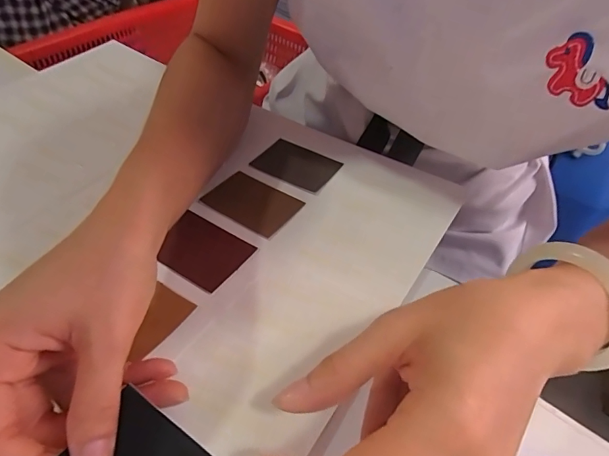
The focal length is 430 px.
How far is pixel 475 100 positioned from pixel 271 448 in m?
0.233

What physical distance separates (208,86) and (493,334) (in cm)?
26.2

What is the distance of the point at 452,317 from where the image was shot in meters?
0.173

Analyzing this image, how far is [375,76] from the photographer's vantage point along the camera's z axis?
0.323 m

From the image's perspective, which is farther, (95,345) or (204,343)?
(204,343)

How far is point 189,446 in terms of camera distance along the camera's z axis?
196 mm

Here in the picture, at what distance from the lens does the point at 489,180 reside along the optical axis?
1.275 feet

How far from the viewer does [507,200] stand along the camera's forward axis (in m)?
0.403

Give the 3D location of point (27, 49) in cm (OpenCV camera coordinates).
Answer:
(-41.8, -26.9, 64.9)

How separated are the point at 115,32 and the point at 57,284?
2.345 feet

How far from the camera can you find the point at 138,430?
194mm

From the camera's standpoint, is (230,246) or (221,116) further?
(221,116)

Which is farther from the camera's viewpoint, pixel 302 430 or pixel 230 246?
pixel 230 246

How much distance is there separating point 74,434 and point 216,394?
0.227 ft

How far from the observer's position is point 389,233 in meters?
0.319

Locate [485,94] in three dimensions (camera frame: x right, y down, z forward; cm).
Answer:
(11.1, -8.2, 26.3)

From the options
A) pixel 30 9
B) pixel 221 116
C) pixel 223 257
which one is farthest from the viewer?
pixel 30 9

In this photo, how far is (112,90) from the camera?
1.462 feet

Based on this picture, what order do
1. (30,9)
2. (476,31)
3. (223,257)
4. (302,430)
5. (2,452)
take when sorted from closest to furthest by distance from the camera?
(2,452), (302,430), (476,31), (223,257), (30,9)

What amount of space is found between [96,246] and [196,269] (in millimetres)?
81

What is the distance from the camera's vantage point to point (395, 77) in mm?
307

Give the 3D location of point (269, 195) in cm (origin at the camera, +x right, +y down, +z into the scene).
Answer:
(-2.8, -2.6, 34.3)

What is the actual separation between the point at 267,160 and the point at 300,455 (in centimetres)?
24.2
